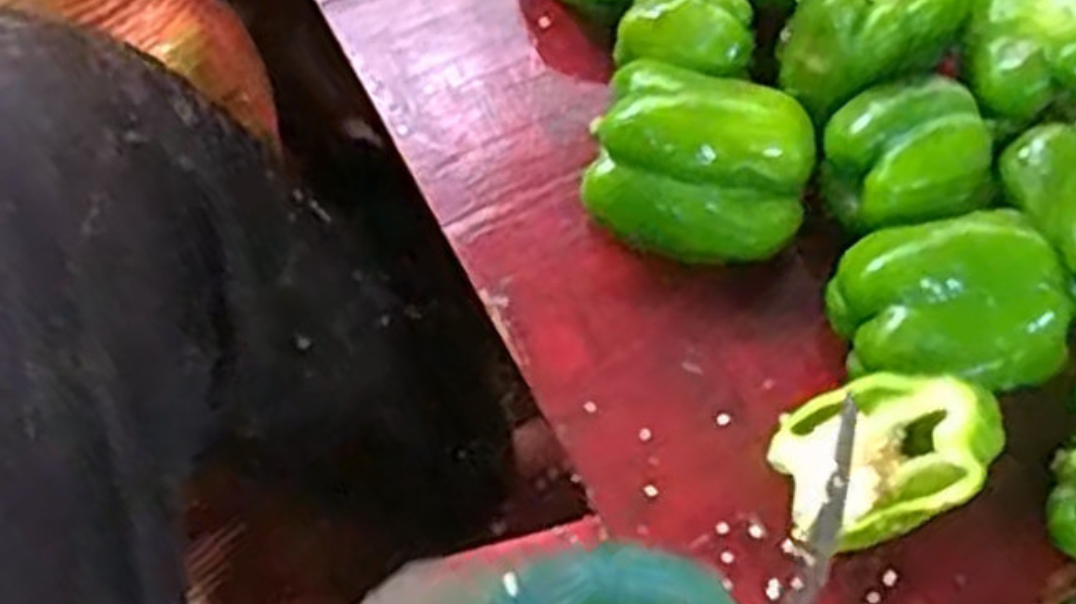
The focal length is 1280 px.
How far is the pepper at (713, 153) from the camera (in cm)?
55.2
